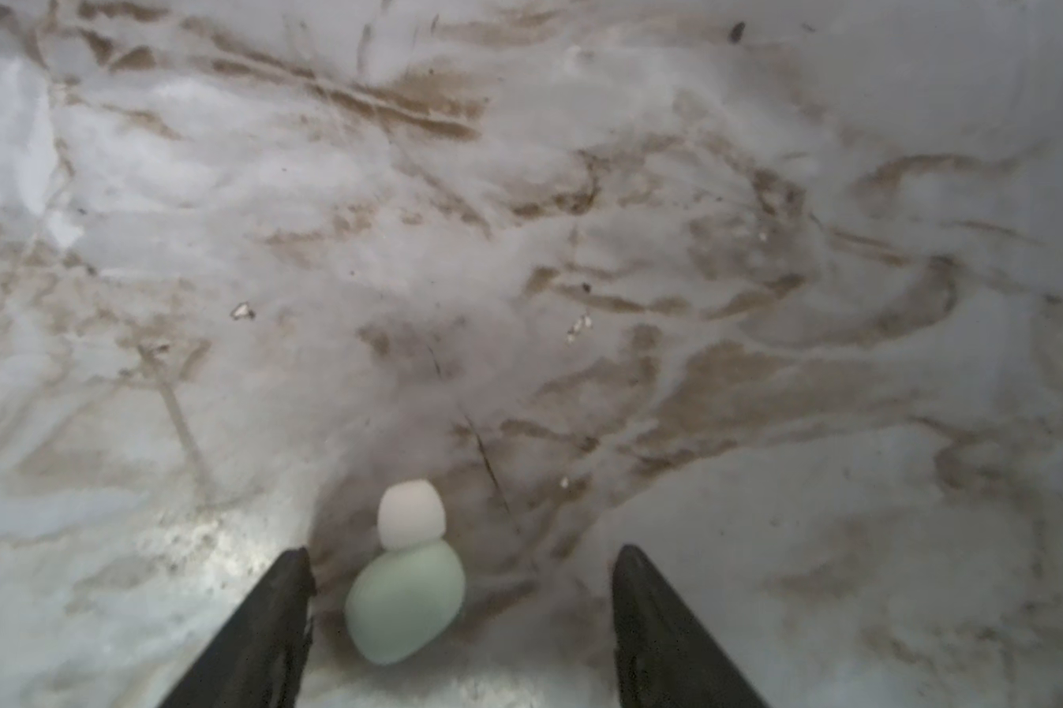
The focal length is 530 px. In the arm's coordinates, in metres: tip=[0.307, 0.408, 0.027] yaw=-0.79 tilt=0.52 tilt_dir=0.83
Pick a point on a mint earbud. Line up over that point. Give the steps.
Mint earbud: pixel (405, 597)
Where the gripper would land: (457, 570)
Gap right in the picture: about -0.009 m
Gap up in the picture: about -0.004 m
Picture right, in the arm's axes = (cos(yaw), sin(yaw)) = (cos(-0.79), sin(-0.79)) = (0.704, -0.710)
Picture up, in the arm's axes = (-sin(yaw), cos(yaw)) = (0.710, 0.704)
Move = gap right * picture right + gap up * picture up = -0.009 * (0.704, -0.710) + (-0.004) * (0.710, 0.704) = (-0.009, 0.004) m
Target = tip + move = (0.307, 0.408) + (-0.009, 0.004) = (0.298, 0.412) m
Length of the move = sqrt((-0.009)^2 + 0.004^2) = 0.010 m
Already lined up (within 0.02 m)? 0.010 < 0.02, so yes
